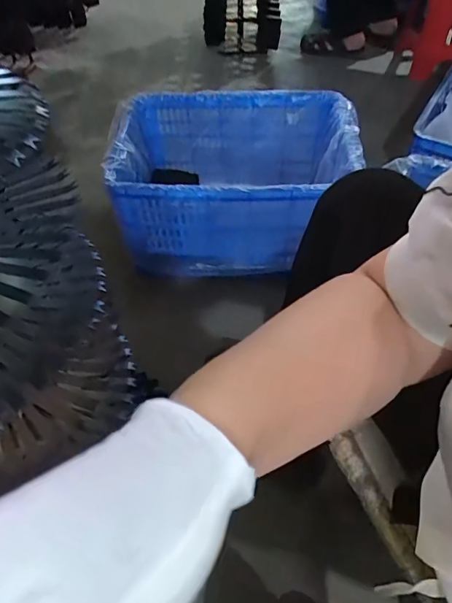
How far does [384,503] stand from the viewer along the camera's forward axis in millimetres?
482

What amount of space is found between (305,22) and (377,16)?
26.5 centimetres

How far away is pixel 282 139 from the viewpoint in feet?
3.439

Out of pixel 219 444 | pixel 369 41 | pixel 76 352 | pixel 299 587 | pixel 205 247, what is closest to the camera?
pixel 219 444

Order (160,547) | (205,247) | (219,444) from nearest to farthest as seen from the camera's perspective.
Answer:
(160,547) < (219,444) < (205,247)

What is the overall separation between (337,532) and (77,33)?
88.11 inches

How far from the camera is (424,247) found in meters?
0.251

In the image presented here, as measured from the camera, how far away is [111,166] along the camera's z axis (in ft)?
2.717

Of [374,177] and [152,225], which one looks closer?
[374,177]

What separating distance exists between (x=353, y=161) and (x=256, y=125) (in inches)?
12.80

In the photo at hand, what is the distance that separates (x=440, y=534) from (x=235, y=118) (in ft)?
3.103

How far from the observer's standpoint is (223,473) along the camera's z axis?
135mm

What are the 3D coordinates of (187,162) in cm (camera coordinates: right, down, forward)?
(-10.1, -36.7, 112.5)

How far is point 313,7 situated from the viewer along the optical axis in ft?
5.636

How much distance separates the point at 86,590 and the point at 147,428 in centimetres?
4.8

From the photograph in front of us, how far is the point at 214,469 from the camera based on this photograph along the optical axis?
0.437 ft

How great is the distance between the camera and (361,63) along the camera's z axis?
1.695m

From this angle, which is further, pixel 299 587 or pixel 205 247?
pixel 205 247

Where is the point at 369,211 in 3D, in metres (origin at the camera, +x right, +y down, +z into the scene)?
(0.175, -0.110, 0.519)

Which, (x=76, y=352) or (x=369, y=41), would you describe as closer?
(x=76, y=352)

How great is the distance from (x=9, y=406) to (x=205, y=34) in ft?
5.508

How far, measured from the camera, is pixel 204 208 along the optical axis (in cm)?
79.8

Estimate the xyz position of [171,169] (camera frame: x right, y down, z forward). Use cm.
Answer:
(-14.4, -34.9, 112.8)
